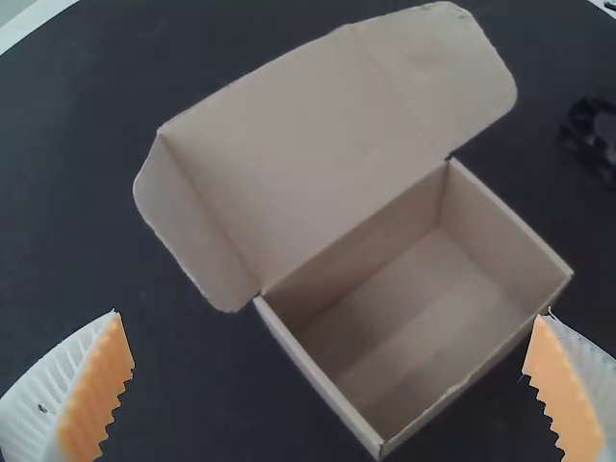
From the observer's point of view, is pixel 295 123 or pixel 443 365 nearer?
pixel 295 123

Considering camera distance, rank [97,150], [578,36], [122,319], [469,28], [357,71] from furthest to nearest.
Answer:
[578,36] → [97,150] → [122,319] → [357,71] → [469,28]

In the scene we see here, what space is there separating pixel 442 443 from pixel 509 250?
152 millimetres

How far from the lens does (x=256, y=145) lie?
0.342 metres

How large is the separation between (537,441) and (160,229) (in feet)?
1.013

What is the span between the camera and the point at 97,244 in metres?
0.475

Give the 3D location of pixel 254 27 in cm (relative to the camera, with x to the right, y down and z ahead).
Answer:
(-9.8, -27.1, 62.2)

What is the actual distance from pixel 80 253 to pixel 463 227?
0.359 meters

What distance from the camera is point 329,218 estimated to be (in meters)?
0.352

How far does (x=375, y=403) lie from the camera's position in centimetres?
38.2

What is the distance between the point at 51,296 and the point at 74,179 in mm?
143

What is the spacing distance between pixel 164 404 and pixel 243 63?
0.394 metres

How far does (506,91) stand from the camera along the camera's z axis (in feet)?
1.051

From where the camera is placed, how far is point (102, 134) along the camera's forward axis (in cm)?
55.3

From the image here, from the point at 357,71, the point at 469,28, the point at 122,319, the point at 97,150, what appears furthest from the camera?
the point at 97,150

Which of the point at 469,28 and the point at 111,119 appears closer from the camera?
the point at 469,28

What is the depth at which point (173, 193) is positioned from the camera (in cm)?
29.4

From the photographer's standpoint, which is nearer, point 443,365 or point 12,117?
point 443,365

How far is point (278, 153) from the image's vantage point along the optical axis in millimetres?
346

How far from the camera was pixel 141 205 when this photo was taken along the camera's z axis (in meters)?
0.253

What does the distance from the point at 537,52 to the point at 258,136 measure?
407 mm

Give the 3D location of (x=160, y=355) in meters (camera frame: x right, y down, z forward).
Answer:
(-0.143, 0.096, 0.414)

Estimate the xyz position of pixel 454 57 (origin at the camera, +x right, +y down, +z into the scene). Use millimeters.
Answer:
(83, -125, 334)
